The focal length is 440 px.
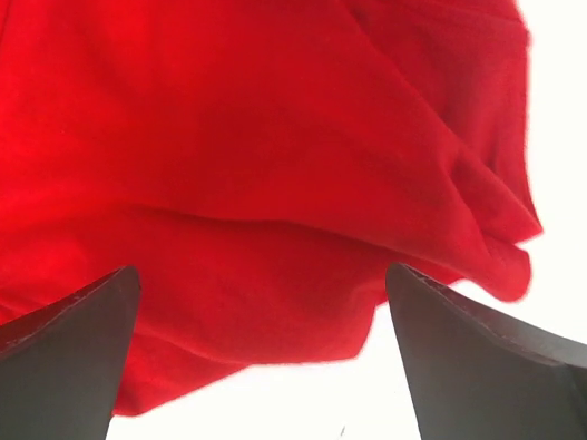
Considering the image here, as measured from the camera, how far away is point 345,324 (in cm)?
17.6

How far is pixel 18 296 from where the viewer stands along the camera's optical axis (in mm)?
170

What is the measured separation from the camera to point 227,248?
0.170m

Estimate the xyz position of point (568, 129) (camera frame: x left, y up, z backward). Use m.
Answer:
(-0.103, 0.034, -0.168)

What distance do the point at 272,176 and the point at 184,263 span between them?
4.9 cm

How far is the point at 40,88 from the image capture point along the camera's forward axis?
15.9 cm

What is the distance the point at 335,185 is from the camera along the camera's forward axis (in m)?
0.163

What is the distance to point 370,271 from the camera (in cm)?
16.9

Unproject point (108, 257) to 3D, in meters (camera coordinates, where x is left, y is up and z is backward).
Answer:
(0.073, -0.015, -0.167)

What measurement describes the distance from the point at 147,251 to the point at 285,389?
0.089 metres

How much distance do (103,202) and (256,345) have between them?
0.272ft

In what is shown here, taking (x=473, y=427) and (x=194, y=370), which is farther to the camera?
(x=194, y=370)

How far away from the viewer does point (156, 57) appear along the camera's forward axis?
157 mm

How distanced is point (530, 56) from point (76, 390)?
7.03 inches

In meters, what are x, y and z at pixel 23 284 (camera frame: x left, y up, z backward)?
(0.110, -0.026, -0.169)

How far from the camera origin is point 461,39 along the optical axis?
6.30 inches

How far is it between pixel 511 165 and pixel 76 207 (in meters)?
0.171

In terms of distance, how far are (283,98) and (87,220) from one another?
0.294 feet

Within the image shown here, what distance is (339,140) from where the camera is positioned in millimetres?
164

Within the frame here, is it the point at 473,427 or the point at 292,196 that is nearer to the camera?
the point at 473,427
